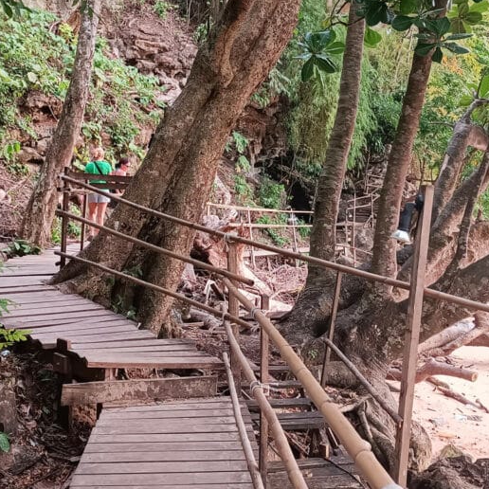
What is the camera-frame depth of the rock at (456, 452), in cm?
550.8
